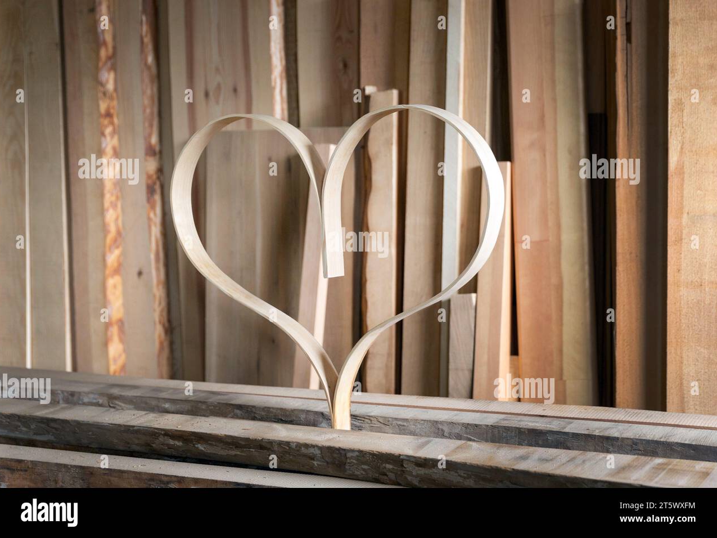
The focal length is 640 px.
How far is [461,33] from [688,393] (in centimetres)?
123

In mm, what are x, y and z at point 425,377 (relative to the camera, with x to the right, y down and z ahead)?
(221, 355, 2102)

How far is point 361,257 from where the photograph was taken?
2.16 m

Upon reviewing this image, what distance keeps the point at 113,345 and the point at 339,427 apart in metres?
1.23

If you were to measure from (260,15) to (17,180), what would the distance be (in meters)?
1.09

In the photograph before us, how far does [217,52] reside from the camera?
2230 millimetres

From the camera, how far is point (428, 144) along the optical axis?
6.74 ft

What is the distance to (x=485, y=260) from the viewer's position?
1322mm

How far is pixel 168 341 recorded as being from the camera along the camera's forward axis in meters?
2.41

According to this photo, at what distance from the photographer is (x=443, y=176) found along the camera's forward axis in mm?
2027

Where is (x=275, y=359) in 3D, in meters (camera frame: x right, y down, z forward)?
(-0.28, 0.31, 2.19)

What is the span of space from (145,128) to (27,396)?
1.02m

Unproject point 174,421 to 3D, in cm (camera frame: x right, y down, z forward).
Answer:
(-43, 35, 149)

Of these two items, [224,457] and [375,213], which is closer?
[224,457]

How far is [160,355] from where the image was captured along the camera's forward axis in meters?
2.37

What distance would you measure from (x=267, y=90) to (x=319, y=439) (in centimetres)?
130

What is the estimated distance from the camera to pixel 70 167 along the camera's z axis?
2347mm

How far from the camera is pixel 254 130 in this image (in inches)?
86.0

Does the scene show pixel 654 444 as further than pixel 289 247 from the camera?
No

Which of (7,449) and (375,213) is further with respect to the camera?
(375,213)

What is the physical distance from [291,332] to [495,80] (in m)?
1.13
